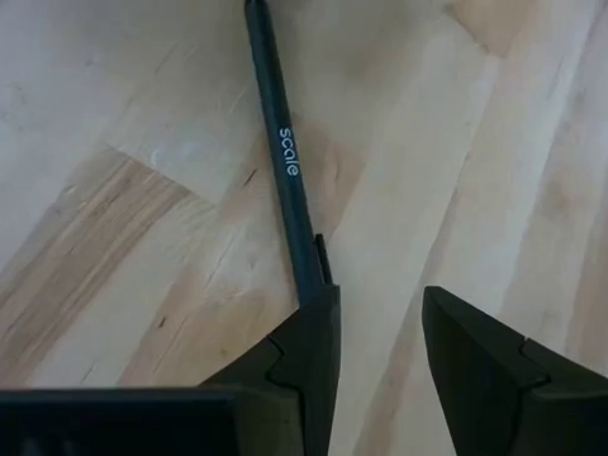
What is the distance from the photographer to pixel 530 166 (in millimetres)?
202

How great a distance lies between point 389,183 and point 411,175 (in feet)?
0.039

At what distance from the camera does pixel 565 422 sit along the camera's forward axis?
46 millimetres

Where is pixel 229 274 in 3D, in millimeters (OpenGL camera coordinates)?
(-26, -16, -149)

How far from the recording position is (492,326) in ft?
0.252

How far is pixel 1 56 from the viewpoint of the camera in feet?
0.452

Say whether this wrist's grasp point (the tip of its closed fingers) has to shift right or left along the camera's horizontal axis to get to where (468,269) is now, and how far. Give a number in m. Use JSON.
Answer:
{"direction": "right", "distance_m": 0.054}

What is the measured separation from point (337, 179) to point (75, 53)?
0.100 meters

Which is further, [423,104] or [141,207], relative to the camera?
[423,104]

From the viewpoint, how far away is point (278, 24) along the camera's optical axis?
169mm

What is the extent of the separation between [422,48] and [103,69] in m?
0.135

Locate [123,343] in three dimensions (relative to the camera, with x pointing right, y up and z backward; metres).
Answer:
(-0.057, -0.037, -0.136)

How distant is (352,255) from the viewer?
0.165m

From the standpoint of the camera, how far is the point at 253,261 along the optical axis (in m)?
0.152

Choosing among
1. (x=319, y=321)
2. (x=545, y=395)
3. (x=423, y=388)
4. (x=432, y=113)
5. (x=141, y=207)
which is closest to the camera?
(x=545, y=395)

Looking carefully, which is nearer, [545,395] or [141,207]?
[545,395]

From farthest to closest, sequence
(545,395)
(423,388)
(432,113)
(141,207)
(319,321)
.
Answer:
(432,113) > (423,388) > (141,207) > (319,321) > (545,395)

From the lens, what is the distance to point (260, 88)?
16.0cm

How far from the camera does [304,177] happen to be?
0.163 metres

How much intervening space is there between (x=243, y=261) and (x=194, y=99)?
0.202 ft

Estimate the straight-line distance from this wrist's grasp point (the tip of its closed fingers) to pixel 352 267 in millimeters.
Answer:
57

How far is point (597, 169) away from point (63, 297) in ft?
0.860

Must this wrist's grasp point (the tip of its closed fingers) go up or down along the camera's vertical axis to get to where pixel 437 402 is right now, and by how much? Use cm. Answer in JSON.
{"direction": "down", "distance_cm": 5.3}

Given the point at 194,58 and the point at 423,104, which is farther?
the point at 423,104

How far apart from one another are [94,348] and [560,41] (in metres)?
0.273

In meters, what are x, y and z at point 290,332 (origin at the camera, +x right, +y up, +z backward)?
(-0.002, -0.020, -0.077)

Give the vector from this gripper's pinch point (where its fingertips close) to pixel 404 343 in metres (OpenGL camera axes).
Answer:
(0.020, -0.028, -0.059)
